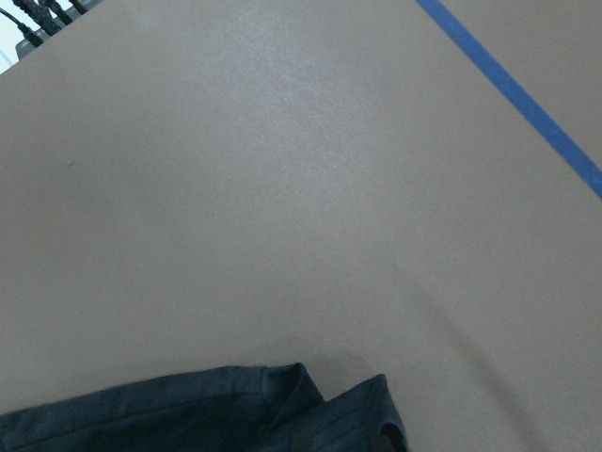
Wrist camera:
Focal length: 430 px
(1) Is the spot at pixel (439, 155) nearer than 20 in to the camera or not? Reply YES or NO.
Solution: YES.
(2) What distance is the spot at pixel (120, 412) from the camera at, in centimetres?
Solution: 21.1 cm.
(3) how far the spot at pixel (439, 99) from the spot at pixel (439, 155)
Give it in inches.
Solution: 1.3 in.
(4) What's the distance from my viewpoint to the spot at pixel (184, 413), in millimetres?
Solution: 207 mm.
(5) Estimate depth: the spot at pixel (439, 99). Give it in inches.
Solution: 9.2 in.
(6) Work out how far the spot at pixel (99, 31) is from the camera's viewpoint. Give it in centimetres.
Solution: 26.8 cm.
